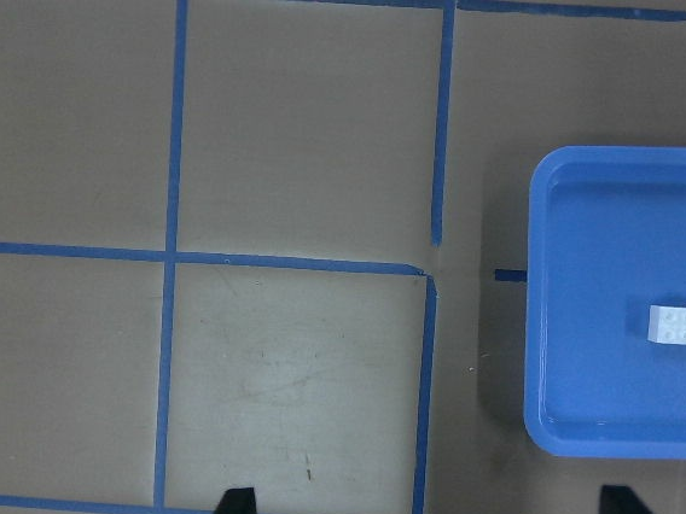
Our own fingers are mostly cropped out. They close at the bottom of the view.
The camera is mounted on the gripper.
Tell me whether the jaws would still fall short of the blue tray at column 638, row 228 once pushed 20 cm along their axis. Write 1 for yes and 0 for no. 1
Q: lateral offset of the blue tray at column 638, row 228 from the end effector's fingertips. 8.3 in to the right to line up with the blue tray at column 638, row 228.
